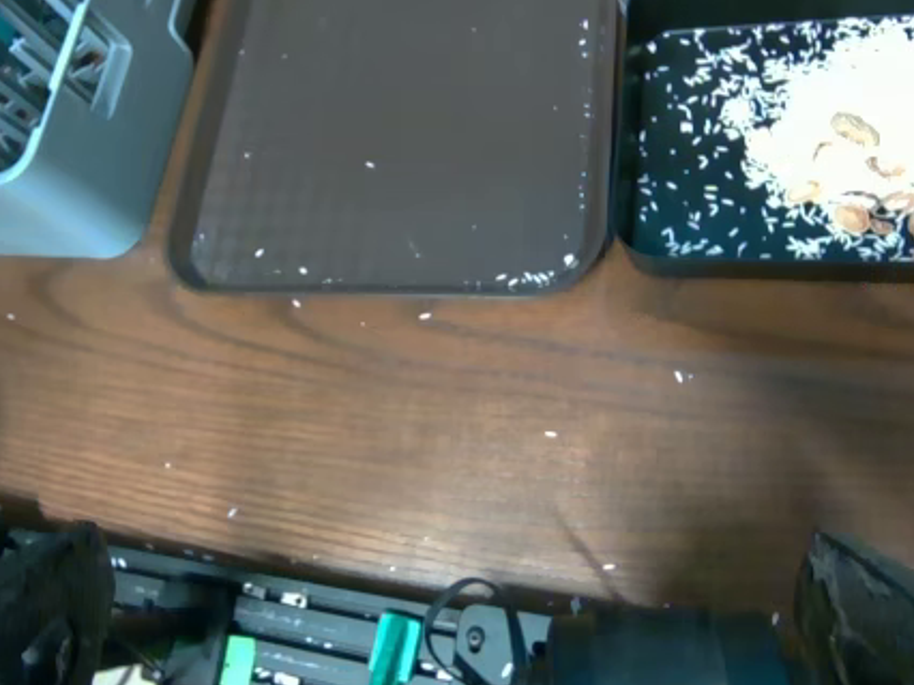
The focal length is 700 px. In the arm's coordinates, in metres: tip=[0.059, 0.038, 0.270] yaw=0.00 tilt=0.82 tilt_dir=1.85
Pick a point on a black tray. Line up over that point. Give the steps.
Black tray: pixel (767, 9)
Going straight down, the gripper lands at: (605, 585)
Gap right in the image ≈ 0.120 m
Gap up in the image ≈ 0.320 m
Image right, in the arm's axes = (cos(yaw), sin(yaw)) = (cos(0.00), sin(0.00)) = (1.000, 0.000)
Image up, in the arm's axes = (-sin(yaw), cos(yaw)) = (0.000, 1.000)
Move = gap right · image right + gap up · image up = 0.120 · (1.000, 0.000) + 0.320 · (0.000, 1.000) = (0.120, 0.320) m
Target = tip + move = (0.059, 0.038) + (0.120, 0.320) = (0.179, 0.358) m
Length of the move = √(0.120² + 0.320²) = 0.342 m
Lined up to begin with (within 0.02 m)? 0.342 ≥ 0.02, so no
